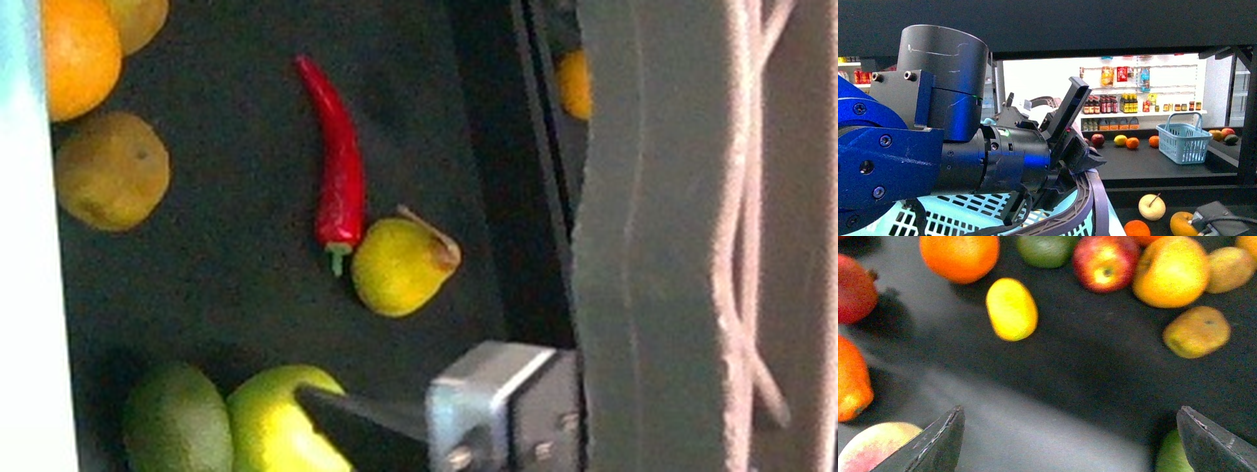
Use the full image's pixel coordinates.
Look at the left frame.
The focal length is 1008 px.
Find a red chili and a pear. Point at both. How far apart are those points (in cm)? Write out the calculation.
Red chili: at (336, 163), depth: about 72.5 cm
Pear: at (408, 263), depth: about 72.1 cm
Offset across the image: about 9.1 cm
Depth offset = 72.5 - 72.1 = 0.4 cm
Straight-line distance = sqrt(offset across the image^2 + depth offset^2) = sqrt(9.1^2 + 0.4^2) = 9.1 cm
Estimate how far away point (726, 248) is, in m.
0.064
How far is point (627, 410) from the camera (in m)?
0.066
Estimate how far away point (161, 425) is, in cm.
50.9
